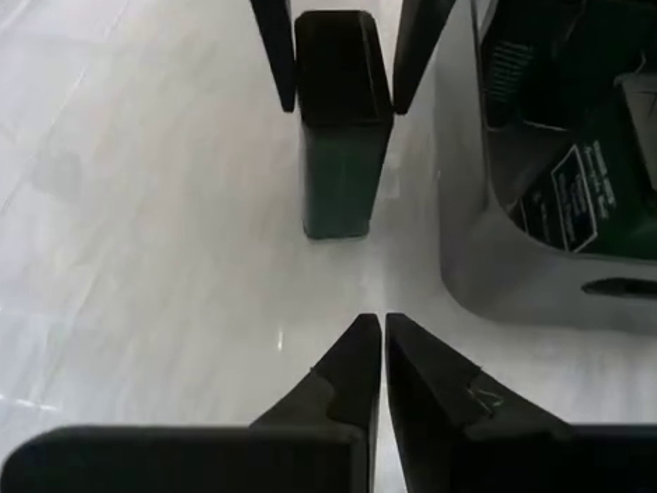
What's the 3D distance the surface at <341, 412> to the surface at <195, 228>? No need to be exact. about 18 cm
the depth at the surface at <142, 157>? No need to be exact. about 24 cm
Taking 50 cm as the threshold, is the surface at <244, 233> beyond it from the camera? nope
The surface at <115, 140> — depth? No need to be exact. about 25 cm
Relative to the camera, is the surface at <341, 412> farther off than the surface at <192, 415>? nope
